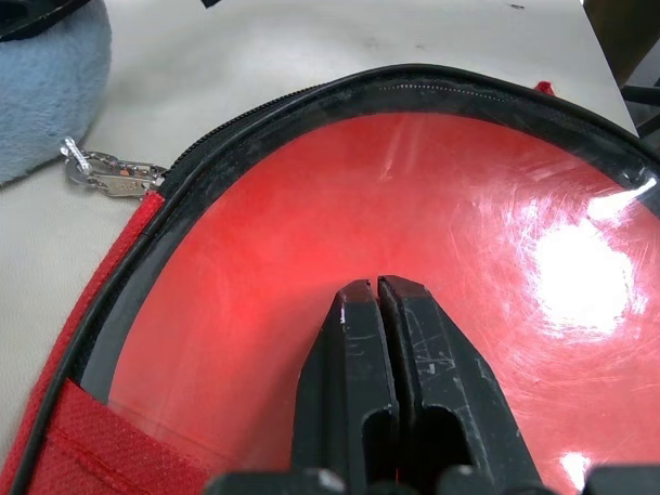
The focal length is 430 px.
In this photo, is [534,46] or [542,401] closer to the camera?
[542,401]

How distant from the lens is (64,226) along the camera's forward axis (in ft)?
0.404

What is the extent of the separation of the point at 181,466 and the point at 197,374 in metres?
0.019

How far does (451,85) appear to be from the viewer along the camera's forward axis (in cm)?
14.3

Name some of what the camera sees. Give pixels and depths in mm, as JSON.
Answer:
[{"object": "table tennis paddle", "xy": [421, 220], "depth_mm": 121}]

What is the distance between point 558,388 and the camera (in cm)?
10.1

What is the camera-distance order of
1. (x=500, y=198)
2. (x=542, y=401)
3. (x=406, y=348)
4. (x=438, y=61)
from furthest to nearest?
(x=438, y=61), (x=500, y=198), (x=542, y=401), (x=406, y=348)

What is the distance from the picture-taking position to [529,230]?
0.124 meters

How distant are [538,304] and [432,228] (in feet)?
0.113

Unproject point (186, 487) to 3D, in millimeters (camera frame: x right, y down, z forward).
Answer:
(-26, 44, 76)

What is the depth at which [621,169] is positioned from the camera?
0.132 meters

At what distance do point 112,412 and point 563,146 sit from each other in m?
0.144

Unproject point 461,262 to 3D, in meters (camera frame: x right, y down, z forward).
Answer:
(0.036, 0.004, 0.115)

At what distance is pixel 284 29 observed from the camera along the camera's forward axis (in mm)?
187

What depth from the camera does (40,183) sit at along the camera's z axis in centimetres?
13.0

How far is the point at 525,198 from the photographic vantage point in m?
0.128

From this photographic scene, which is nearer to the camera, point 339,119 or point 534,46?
point 339,119

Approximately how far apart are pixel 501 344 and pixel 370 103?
0.083 metres
